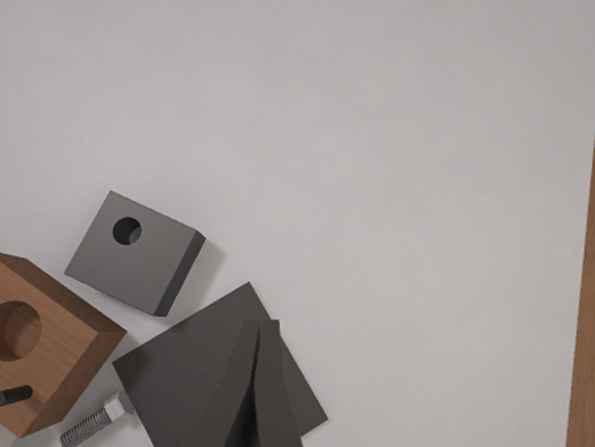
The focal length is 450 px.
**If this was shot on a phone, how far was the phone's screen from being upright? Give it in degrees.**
approx. 78 deg

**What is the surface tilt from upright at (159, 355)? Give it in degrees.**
approx. 90 deg

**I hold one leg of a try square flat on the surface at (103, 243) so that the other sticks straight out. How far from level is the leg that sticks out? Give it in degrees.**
approx. 90 deg

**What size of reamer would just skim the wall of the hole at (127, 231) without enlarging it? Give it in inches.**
approx. 0.8 inches

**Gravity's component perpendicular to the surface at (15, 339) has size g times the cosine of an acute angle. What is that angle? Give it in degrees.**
approx. 0 deg

